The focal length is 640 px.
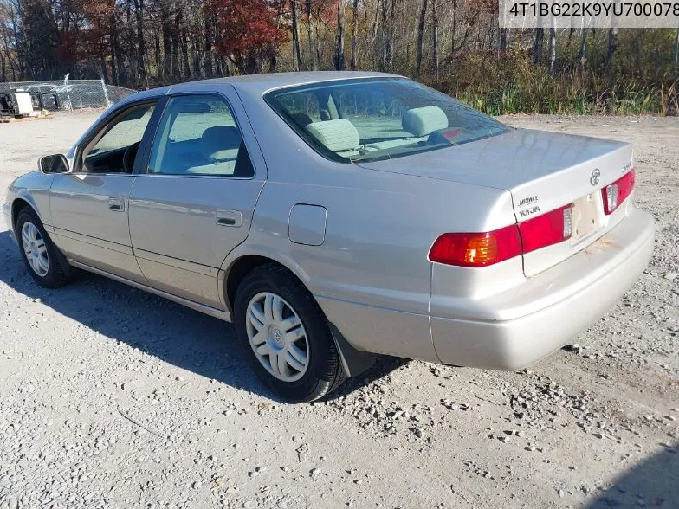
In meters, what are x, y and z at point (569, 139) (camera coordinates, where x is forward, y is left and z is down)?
(3.58, -1.28, -0.64)

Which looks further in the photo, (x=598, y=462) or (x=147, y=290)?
(x=147, y=290)

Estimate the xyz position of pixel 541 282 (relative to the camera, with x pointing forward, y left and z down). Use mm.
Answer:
(2743, -861, 120)

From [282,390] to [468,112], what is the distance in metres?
2.11

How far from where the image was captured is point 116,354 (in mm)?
4199

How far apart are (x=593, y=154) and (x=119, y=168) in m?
3.15

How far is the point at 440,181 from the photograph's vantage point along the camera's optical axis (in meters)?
2.78

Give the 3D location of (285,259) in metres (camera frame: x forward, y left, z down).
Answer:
(3.16, 0.27, 0.02)

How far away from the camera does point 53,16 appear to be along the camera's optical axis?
147 ft

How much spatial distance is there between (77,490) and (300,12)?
31560mm

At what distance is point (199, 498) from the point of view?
277 cm

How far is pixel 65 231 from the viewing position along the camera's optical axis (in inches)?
197

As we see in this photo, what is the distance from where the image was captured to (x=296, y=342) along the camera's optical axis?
338cm

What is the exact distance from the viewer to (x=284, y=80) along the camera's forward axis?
12.7 ft

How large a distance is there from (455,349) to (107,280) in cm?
391

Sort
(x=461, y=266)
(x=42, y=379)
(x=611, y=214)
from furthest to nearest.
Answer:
(x=42, y=379) → (x=611, y=214) → (x=461, y=266)

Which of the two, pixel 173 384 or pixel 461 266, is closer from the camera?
pixel 461 266

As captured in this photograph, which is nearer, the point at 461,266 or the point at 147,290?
the point at 461,266

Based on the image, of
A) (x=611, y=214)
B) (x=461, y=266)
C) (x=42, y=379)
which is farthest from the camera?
(x=42, y=379)

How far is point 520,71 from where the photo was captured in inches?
650

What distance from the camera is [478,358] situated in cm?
269

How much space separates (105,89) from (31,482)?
27935 mm

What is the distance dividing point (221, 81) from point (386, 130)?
109cm
